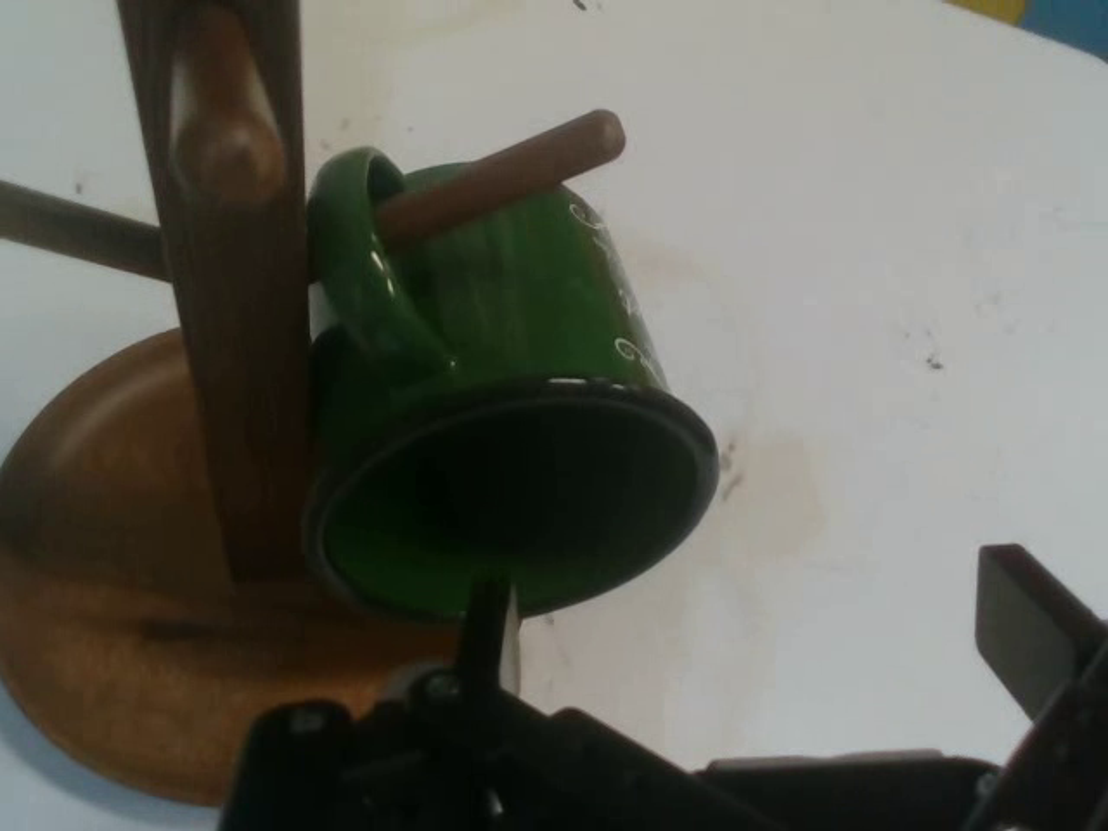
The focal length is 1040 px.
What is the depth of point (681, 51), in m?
0.462
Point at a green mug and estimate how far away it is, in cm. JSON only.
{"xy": [494, 475], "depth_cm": 27.1}
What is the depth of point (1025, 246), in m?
0.435
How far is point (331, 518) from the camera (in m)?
0.218
